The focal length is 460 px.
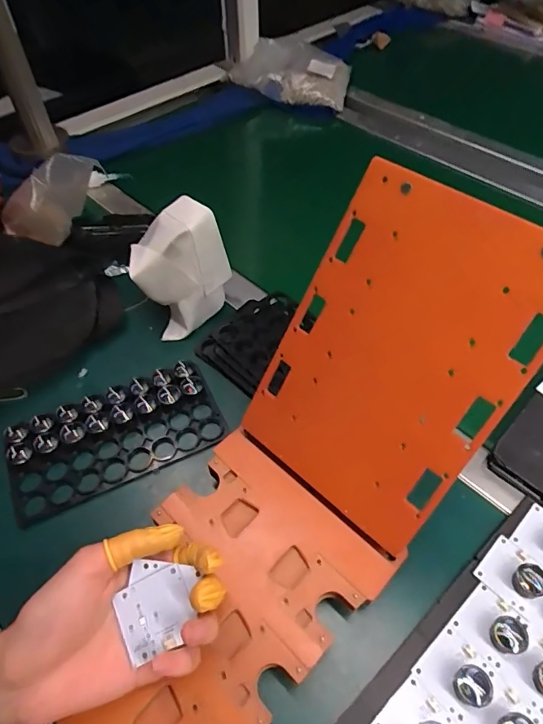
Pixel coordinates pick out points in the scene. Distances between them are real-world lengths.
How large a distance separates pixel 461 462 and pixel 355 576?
11.4 centimetres

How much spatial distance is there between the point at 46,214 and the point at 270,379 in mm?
392

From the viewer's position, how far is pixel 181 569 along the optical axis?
0.294 metres

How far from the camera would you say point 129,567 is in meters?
0.296

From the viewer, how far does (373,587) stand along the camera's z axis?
0.331 metres

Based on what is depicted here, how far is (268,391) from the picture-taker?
381 mm

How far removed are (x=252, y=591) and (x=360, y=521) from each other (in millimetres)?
94

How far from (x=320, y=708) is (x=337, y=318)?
27.3 centimetres

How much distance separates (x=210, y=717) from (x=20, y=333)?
39.9 centimetres

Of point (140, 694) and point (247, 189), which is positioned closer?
point (140, 694)

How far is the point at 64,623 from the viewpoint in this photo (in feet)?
0.841

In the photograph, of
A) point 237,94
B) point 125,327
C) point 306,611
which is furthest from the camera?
point 237,94

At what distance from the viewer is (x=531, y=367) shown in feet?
0.906

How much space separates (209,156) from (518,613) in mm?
877

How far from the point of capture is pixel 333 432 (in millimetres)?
353

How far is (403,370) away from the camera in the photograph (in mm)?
318

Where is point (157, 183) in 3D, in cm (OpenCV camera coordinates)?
(-22.7, -35.7, 91.5)

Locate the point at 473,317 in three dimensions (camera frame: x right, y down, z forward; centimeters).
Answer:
(12.9, -2.8, 29.3)

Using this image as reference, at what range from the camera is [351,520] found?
0.346m

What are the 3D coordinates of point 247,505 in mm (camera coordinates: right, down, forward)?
(-19, 115, 367)

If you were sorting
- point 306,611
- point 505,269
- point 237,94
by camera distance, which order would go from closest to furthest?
1. point 505,269
2. point 306,611
3. point 237,94

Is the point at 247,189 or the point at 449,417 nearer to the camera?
the point at 449,417

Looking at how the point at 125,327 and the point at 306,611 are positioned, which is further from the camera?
the point at 125,327
